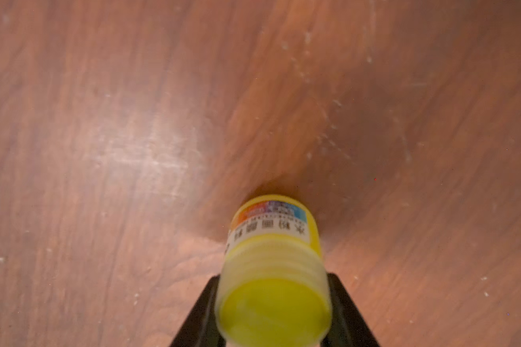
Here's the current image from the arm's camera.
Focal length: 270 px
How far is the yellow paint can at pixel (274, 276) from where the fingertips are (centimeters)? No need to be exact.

It's 3 centimeters.

